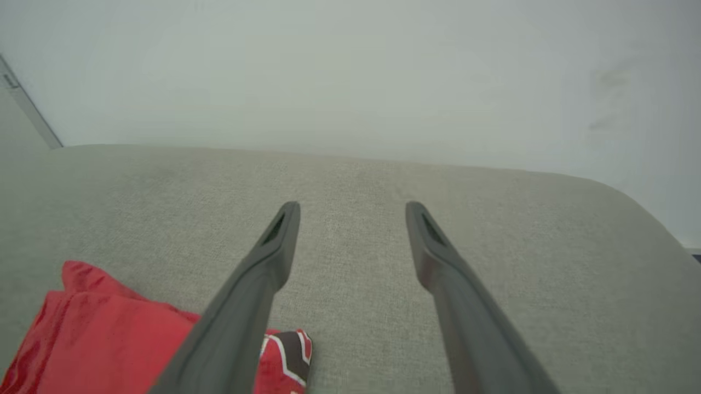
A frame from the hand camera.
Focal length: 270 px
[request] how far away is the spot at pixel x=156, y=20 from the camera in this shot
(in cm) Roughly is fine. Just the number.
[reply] 52
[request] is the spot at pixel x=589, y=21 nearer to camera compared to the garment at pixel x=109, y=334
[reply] No.
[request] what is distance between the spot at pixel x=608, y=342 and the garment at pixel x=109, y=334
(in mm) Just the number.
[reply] 377
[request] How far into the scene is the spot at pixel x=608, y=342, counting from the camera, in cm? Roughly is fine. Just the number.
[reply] 20
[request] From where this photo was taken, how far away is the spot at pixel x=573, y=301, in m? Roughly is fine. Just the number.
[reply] 0.23
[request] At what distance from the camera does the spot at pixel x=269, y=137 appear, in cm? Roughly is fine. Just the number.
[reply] 64
